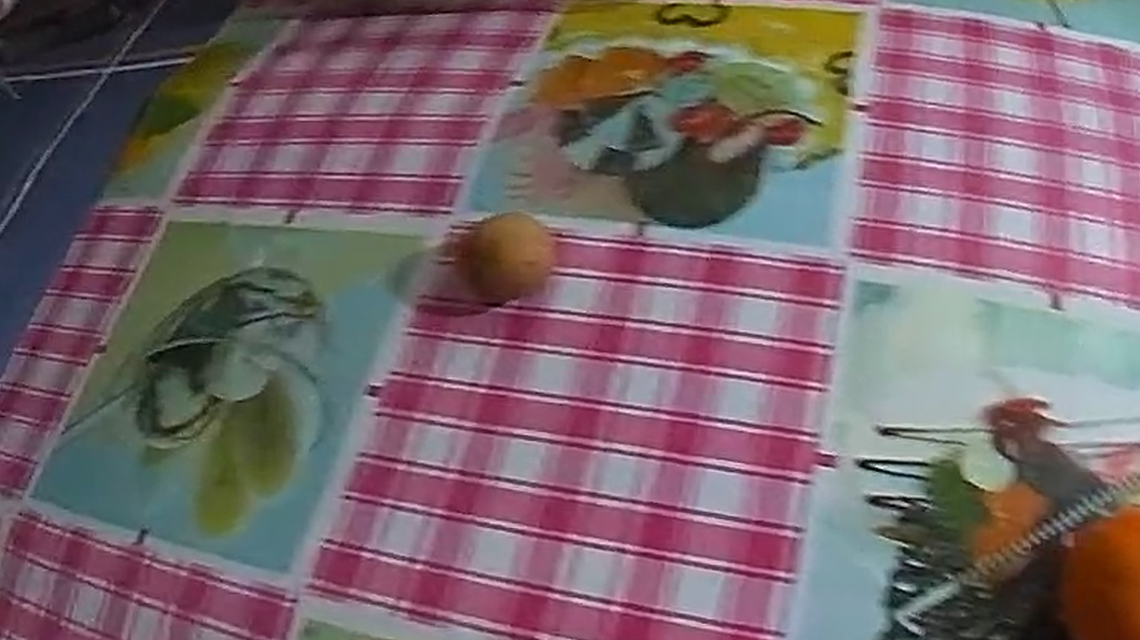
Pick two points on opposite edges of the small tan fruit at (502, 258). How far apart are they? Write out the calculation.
Real span: about 2.7 cm
Opposite edges: (464, 278), (551, 234)
Span in pixels = sqrt((551 - 464)^2 + (278 - 234)^2) = 97 px
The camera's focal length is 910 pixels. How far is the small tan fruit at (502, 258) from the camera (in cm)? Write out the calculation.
Depth = focal length * real span / span in pixels = 910 * 2.7 / 97 = 25.3 cm
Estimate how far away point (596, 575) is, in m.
0.221
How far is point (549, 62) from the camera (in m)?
0.305
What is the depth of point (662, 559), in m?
0.221
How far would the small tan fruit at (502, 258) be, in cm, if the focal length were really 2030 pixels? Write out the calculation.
Depth = focal length * real span / span in pixels = 2030 * 2.7 / 97 = 56.5 cm
